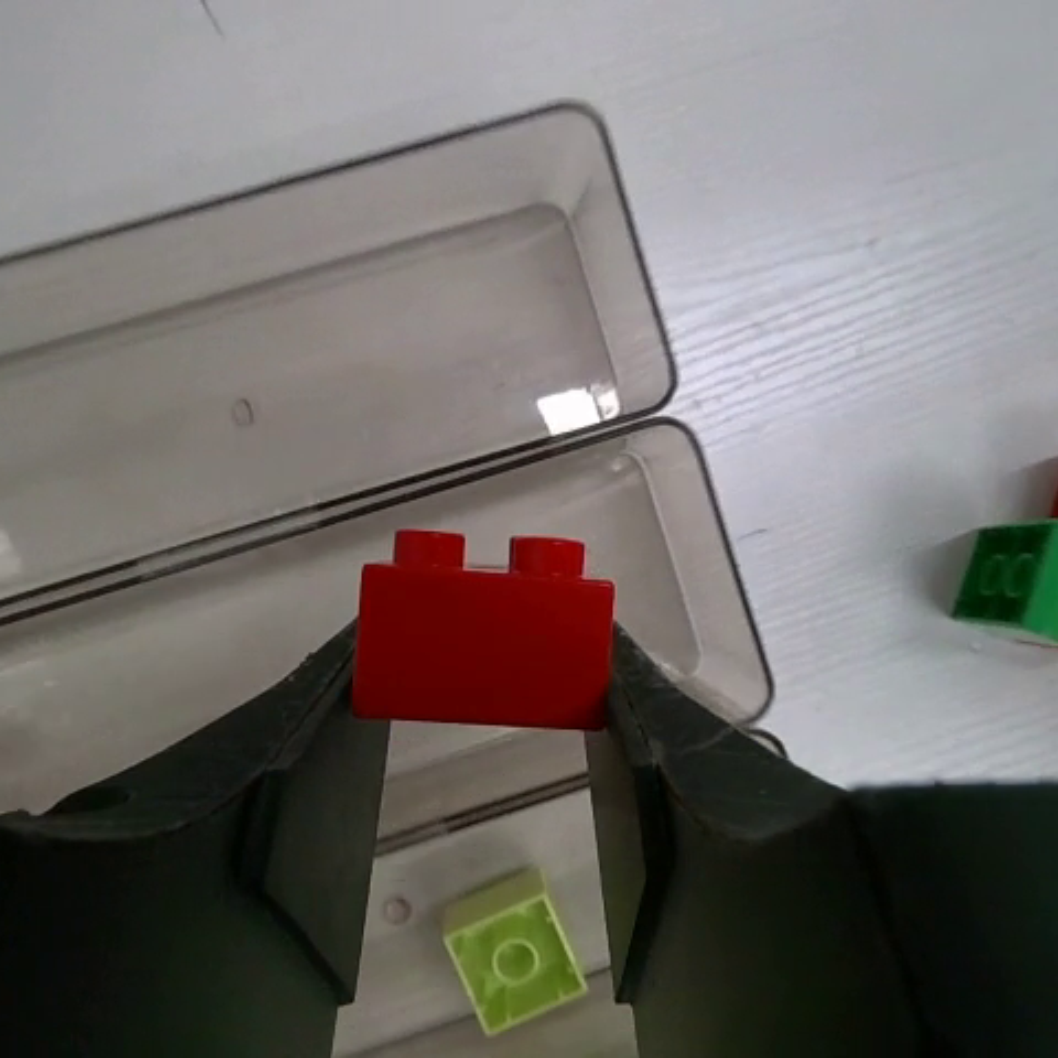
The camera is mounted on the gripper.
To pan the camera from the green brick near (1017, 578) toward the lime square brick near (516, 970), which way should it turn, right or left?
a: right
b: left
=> b
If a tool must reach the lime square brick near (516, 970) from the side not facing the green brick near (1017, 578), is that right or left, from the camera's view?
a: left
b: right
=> a
